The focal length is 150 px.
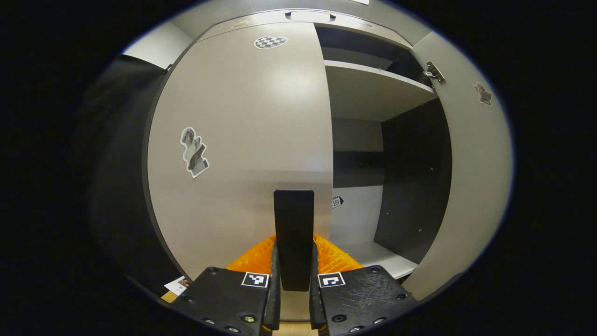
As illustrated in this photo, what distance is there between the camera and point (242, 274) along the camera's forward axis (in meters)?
0.06

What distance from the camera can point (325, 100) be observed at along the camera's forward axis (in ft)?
0.48

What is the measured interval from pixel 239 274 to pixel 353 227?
0.44 meters

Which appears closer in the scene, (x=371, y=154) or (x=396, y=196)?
(x=396, y=196)

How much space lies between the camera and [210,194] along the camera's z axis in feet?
0.47

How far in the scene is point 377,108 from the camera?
0.30 metres

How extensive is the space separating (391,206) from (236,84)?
0.47 m

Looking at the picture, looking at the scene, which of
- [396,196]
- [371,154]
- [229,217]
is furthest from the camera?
[371,154]

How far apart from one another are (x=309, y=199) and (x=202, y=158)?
0.12m

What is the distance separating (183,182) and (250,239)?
0.11m

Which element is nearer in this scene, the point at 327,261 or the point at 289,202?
the point at 327,261

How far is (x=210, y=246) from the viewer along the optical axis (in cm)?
14.4

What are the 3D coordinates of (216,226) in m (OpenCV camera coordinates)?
(-0.092, 0.074, 0.144)

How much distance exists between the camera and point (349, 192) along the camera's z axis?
1.364 ft

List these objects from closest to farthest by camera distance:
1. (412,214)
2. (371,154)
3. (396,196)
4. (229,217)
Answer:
1. (229,217)
2. (412,214)
3. (396,196)
4. (371,154)

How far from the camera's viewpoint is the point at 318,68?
0.475ft

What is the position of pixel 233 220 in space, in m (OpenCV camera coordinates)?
(-0.069, 0.062, 0.144)

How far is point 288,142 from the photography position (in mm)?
145

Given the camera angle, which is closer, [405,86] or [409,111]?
[405,86]

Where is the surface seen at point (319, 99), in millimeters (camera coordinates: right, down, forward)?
(25, -88, 146)

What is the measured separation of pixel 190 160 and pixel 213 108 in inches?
2.87

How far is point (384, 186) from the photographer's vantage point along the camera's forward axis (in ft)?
1.34

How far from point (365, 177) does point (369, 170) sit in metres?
0.03
